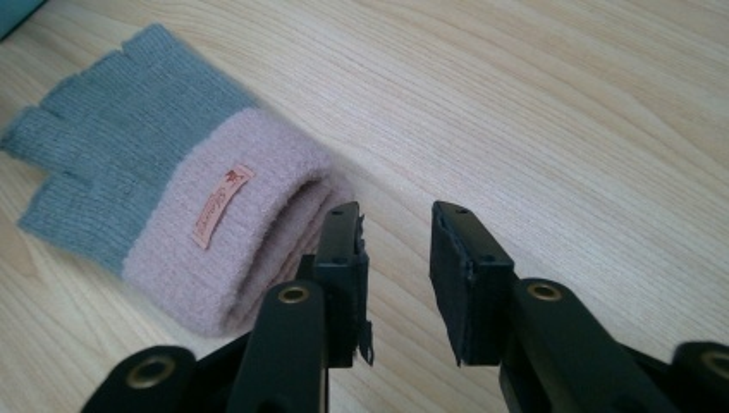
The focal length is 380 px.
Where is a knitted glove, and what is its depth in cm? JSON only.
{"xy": [140, 131], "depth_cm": 18.1}
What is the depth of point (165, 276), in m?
0.131
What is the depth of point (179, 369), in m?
0.056
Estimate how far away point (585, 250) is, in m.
0.154
